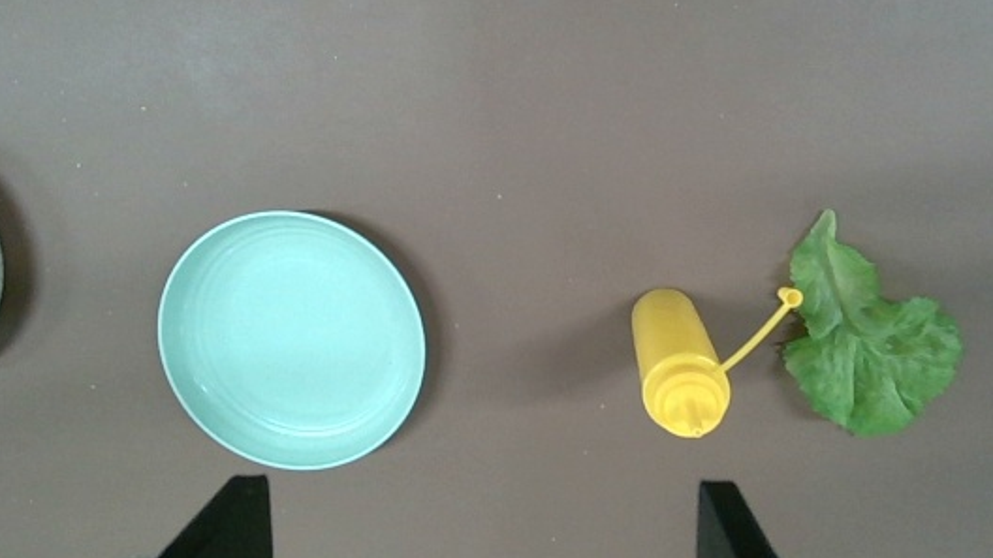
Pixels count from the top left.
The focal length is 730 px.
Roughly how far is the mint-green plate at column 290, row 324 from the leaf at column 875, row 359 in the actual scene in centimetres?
42.8 centimetres
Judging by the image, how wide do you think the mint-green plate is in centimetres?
19.7 centimetres
